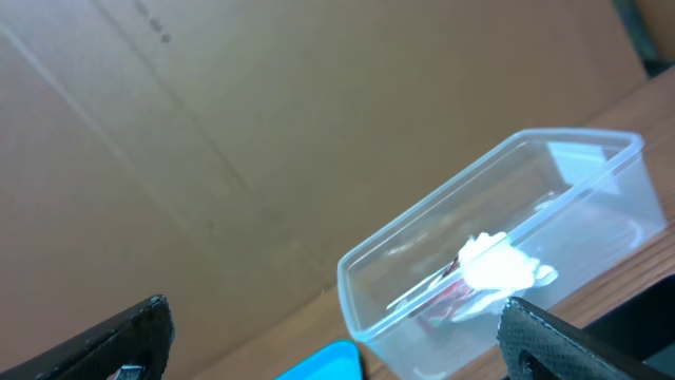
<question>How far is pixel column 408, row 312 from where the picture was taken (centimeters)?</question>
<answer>About 30 cm from the camera.</answer>
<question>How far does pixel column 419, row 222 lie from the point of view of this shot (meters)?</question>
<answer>Somewhere near 0.47 m.</answer>
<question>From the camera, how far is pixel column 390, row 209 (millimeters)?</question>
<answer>Somewhere near 624 mm.</answer>
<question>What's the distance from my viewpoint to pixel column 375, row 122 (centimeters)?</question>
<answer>Roughly 58 cm from the viewpoint.</answer>
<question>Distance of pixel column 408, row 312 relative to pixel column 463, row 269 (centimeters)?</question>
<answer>Somewhere around 6 cm.</answer>
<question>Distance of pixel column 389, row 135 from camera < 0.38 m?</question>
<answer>No.</answer>
